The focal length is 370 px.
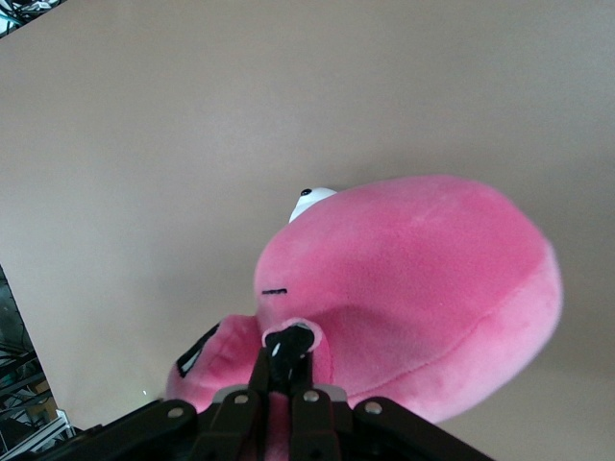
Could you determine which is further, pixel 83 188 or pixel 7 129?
pixel 7 129

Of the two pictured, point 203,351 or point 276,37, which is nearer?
point 203,351

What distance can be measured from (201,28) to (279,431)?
2.143 ft

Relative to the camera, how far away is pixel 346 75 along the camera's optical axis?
51.7 cm

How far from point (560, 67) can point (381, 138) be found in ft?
0.710

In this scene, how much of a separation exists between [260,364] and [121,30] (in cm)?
77.1

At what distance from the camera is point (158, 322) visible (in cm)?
90.4

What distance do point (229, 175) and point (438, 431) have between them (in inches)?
24.22

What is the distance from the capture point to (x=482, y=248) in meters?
0.184

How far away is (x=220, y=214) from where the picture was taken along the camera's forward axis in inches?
27.70

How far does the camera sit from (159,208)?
2.558 feet

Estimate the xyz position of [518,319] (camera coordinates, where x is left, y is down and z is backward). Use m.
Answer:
(-0.096, 0.040, -0.170)

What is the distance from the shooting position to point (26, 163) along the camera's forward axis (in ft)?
3.227

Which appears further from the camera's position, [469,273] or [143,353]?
[143,353]

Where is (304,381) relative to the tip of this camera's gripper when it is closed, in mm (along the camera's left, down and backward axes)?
(-9, -7, 34)

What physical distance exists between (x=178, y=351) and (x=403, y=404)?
0.852 m

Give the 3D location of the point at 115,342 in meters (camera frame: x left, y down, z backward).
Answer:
(0.542, 0.309, -1.031)

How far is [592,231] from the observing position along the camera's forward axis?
0.434 metres

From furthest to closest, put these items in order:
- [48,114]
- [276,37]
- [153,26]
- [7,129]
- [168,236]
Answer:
1. [7,129]
2. [48,114]
3. [168,236]
4. [153,26]
5. [276,37]

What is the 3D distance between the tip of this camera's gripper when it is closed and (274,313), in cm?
3.0

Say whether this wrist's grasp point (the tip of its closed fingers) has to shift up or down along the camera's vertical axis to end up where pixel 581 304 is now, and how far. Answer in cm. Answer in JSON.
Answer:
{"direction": "down", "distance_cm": 3.2}

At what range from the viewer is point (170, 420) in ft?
0.344

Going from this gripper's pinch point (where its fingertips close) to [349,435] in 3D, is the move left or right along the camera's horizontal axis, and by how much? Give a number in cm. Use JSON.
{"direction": "right", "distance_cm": 2.2}

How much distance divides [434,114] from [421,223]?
13.28 inches

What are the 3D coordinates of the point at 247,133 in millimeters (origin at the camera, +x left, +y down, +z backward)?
(105, -164, -623)

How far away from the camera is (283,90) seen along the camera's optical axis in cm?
56.8

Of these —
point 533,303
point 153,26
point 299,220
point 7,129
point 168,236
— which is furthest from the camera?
point 7,129
